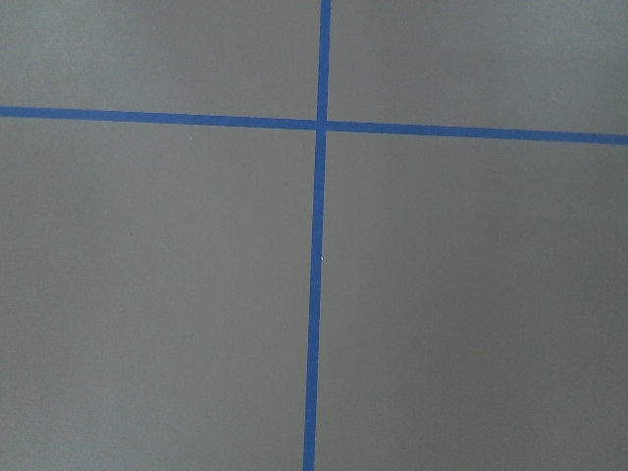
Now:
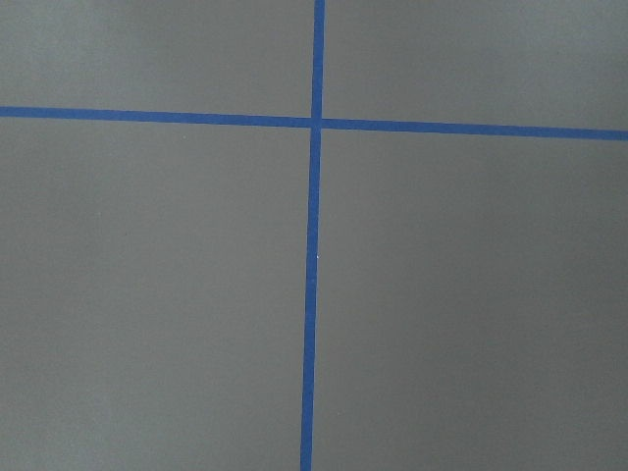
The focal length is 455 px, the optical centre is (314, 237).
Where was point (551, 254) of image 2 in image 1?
[554, 257]
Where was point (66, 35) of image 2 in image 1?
[74, 36]
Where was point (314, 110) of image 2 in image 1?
[320, 112]
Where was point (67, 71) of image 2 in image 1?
[74, 72]
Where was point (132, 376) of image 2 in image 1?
[137, 375]
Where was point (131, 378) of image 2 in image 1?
[136, 377]
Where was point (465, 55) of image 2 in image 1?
[470, 59]
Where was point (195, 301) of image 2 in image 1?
[200, 301]
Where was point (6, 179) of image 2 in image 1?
[13, 178]
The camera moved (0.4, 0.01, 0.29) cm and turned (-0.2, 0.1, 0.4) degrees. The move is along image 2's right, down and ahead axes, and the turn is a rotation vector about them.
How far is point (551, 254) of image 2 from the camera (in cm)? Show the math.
Same point in image 1: (554, 257)
Lens distortion: small
Without the rotation = (554, 257) rotated by (0.2, -0.1, -0.4) degrees = (553, 254)
Disparity in x = 553 - 551 = 2 px, too small to triangulate
Depth ≈ 43.3 cm
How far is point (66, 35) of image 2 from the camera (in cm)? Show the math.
Same point in image 1: (74, 36)
Lens distortion: small
Without the rotation = (74, 36) rotated by (0.2, -0.1, -0.4) degrees = (71, 36)
Disparity in x = 71 - 66 = 5 px, too small to triangulate
Depth ≈ 43.7 cm
